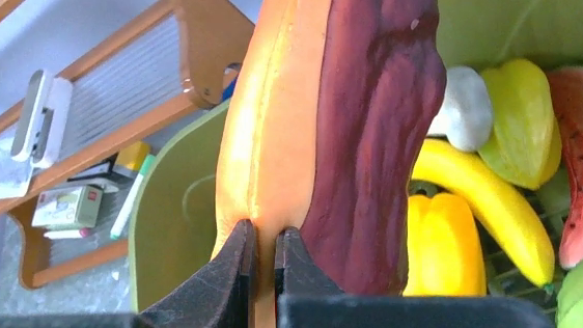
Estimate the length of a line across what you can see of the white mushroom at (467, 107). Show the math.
Physical size ≈ 5.5 cm
Opposite edges: (455, 146), (478, 73)
Apparent size = √((478 − 455)² + (146 − 73)²) = 77 px
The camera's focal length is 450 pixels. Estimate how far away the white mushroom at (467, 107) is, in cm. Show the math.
Depth = focal length × physical size ÷ apparent size = 450 × 5.5 ÷ 77 = 32.1 cm
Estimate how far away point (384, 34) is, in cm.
14.9
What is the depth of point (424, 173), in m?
0.35
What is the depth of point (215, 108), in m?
0.34
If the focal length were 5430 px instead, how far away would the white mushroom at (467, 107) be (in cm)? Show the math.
Depth = focal length × physical size ÷ apparent size = 5430 × 5.5 ÷ 77 = 387.9 cm
